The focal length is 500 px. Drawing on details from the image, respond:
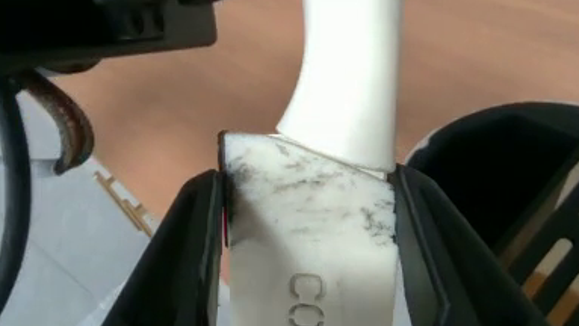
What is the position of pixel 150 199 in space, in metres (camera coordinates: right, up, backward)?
(-0.169, -0.045, -0.590)

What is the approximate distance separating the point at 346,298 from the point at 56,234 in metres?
1.20

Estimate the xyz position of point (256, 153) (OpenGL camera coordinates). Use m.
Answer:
(-0.009, 0.003, -0.131)

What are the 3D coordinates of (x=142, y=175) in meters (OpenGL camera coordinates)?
(-0.188, -0.016, -0.625)

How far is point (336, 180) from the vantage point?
13.2 centimetres

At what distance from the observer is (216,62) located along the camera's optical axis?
75.0cm

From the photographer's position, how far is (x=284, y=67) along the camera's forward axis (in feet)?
2.32

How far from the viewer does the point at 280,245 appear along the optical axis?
0.13m

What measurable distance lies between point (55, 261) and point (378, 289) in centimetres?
124.9

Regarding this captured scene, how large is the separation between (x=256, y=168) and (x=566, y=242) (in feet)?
0.60

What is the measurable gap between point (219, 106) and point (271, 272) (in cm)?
56.4

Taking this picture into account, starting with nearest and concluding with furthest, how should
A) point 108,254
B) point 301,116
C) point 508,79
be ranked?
point 301,116, point 508,79, point 108,254

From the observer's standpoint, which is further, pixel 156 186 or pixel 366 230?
pixel 156 186

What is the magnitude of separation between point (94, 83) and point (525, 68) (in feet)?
2.03

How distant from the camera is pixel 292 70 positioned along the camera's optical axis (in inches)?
27.31

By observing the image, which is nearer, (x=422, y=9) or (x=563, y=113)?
(x=563, y=113)

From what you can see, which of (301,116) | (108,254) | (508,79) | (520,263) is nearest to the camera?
(301,116)

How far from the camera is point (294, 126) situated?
0.434 feet

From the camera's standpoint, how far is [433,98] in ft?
1.98

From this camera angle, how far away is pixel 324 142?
0.13 meters

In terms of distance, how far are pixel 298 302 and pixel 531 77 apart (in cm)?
55.6

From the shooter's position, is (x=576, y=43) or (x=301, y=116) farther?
(x=576, y=43)

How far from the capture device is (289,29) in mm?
764
